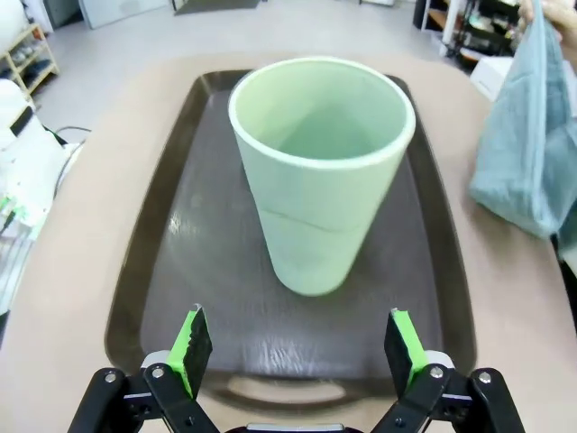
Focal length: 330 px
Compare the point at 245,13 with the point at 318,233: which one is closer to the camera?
point at 318,233
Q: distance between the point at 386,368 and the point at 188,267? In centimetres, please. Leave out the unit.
18.4
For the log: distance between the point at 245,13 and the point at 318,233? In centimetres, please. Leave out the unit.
326.3
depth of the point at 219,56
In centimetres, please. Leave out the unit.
48.2
